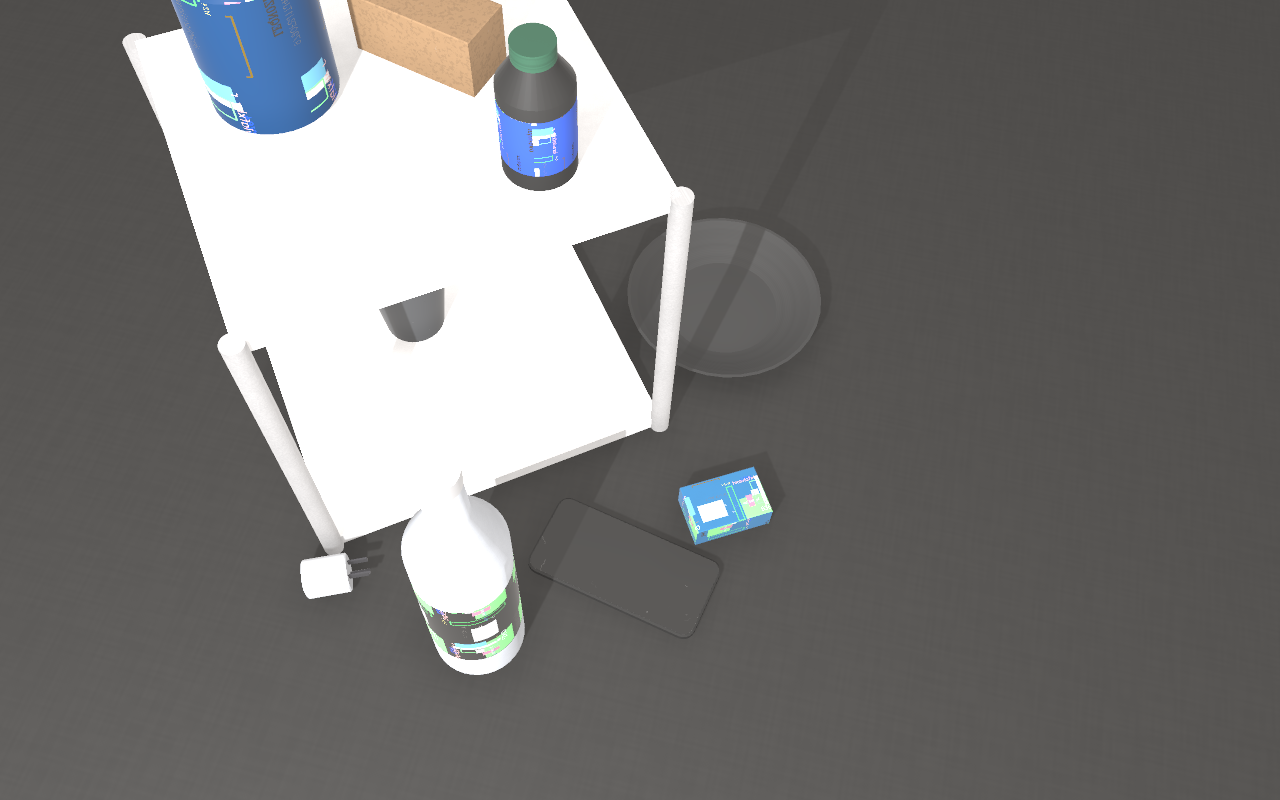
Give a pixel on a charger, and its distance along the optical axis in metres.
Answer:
[330, 575], 0.949 metres

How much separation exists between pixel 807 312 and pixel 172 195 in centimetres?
66.0

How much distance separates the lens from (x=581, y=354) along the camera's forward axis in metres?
1.088

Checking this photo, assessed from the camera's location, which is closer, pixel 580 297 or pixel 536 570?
pixel 536 570

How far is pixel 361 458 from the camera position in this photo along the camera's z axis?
102.5 centimetres

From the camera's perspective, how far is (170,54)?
0.838m

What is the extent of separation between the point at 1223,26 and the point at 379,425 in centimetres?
108.7

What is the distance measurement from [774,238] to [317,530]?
0.525 metres

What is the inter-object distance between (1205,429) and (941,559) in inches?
11.85

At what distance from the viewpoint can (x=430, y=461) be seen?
70.7cm

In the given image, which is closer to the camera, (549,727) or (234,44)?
(234,44)

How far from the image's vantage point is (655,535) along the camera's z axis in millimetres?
1005

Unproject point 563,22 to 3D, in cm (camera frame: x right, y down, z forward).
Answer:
(-5.8, -28.5, 86.8)

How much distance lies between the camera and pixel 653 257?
3.741 feet

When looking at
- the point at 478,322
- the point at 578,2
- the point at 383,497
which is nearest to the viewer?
the point at 383,497

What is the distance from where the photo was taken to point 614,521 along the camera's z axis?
100.9 cm

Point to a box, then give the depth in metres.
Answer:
(724,505), 1.000 metres

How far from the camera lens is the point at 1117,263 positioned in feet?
3.873

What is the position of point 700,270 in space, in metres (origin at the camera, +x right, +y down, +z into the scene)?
(0.061, -0.130, 1.154)
